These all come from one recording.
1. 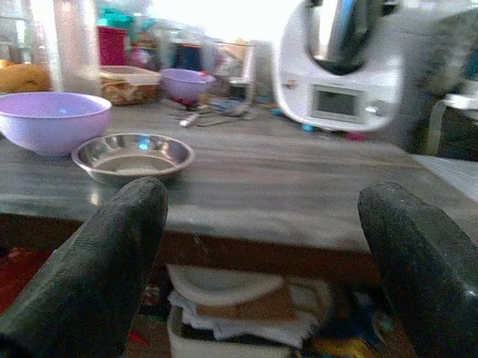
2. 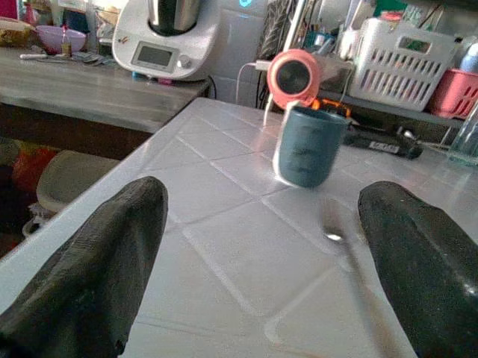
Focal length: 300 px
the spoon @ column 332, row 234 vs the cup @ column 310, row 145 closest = the spoon
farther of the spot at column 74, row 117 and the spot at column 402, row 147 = the spot at column 402, row 147
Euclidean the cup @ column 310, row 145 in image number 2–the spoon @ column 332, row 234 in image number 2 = 10.9 centimetres
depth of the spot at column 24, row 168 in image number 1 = 34.8 centimetres
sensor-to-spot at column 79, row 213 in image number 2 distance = 24.2 centimetres
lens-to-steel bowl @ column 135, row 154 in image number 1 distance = 38.6 centimetres
